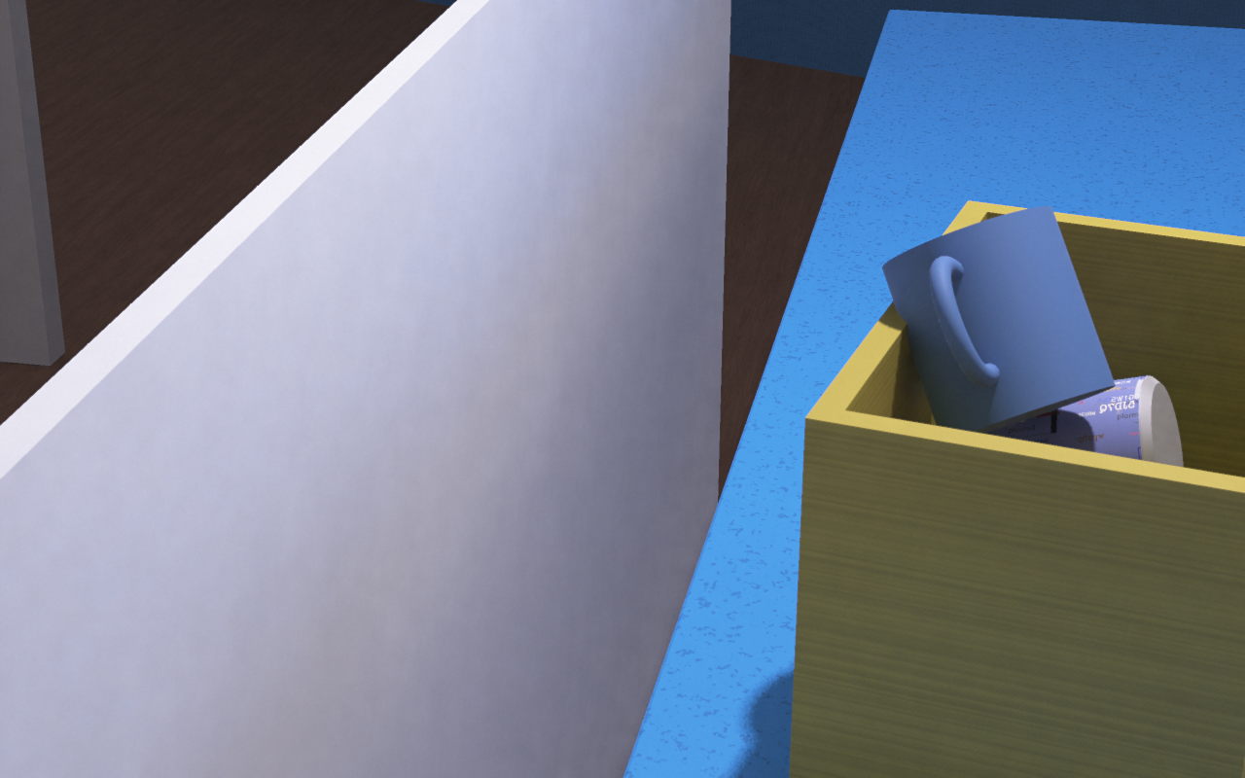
How far off is the spot at pixel (572,178) from whoever took this picture? In metres, please.

1.69 m.

Compared with the spot at pixel (555,199), is the mug at (998,322) farther from the camera? Answer yes or no.

No.

Figure out whether the spot at pixel (558,175) or the spot at pixel (245,88) is nearer the camera.

The spot at pixel (558,175).

What's the distance to the spot at pixel (101,190) from the camera position? In metres, please.

4.40 m.

Kindly provide the distance between the spot at pixel (785,163) and the mug at (998,322). In metres, please.

3.62 m.

Say which is nearer to the lens: the spot at pixel (785,163) or the spot at pixel (786,642).

The spot at pixel (786,642).

I'm wondering how far the spot at pixel (572,178) is from the spot at pixel (245,88). In metres, please.

3.52 m.

